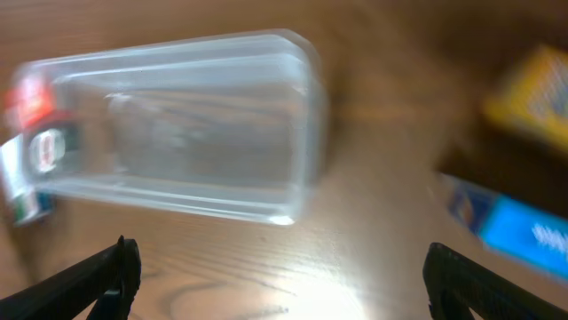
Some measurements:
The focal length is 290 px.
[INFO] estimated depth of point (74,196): 41.1 centimetres
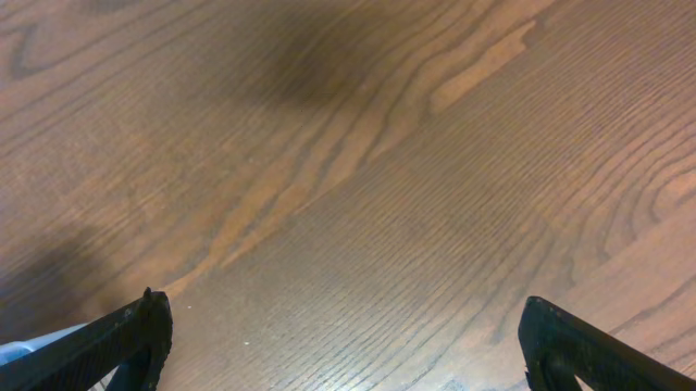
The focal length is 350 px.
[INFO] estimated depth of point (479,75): 30.1 centimetres
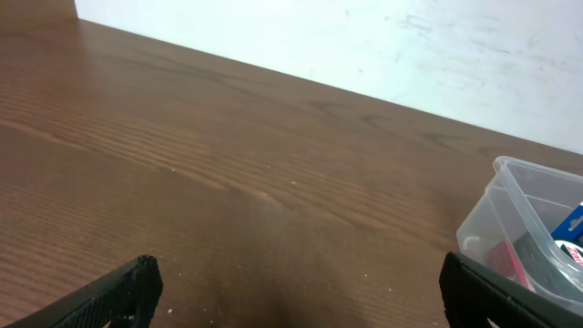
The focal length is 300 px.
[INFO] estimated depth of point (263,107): 47.0 centimetres
